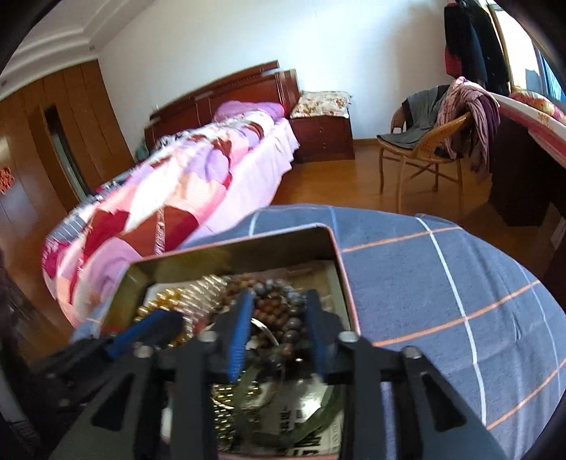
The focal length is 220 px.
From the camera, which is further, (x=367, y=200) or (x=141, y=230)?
(x=367, y=200)

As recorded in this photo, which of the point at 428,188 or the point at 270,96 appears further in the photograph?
the point at 270,96

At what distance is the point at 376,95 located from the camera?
5.308ft

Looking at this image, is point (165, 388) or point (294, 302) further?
point (294, 302)

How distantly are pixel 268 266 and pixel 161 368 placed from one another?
0.137 m

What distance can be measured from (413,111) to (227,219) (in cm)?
117.7

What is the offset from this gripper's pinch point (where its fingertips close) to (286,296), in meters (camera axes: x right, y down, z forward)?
(0.006, 0.002, 0.018)

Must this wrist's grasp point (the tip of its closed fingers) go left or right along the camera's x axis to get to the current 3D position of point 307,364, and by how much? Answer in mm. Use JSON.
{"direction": "right", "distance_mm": 19}

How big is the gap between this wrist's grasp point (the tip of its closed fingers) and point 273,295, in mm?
21

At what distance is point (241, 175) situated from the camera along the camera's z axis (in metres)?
0.940

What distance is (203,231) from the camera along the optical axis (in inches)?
26.52

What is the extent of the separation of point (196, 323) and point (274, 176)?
125.4 cm

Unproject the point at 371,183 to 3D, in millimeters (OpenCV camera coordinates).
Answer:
(693, -418, 1423)

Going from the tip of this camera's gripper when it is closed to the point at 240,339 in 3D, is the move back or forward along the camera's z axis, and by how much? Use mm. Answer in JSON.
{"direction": "back", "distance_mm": 46}

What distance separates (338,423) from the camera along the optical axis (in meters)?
0.088

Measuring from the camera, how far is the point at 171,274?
0.660ft

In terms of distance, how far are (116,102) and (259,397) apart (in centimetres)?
389.1

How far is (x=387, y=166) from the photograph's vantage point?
1.541 m

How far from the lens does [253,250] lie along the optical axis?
17.9cm

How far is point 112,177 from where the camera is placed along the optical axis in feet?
7.971

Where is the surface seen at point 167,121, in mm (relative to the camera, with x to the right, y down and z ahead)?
(-1331, -1475, 2127)

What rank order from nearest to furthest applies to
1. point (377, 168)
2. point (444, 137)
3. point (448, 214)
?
point (444, 137), point (448, 214), point (377, 168)

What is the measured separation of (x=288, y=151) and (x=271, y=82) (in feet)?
2.622

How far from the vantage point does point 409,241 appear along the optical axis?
172 millimetres

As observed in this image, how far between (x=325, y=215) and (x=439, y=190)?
140.6 cm

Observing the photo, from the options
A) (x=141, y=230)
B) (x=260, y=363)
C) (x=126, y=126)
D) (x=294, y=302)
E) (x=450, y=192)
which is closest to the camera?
(x=260, y=363)

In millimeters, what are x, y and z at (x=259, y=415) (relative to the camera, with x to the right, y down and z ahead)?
(-11, 110, 104)
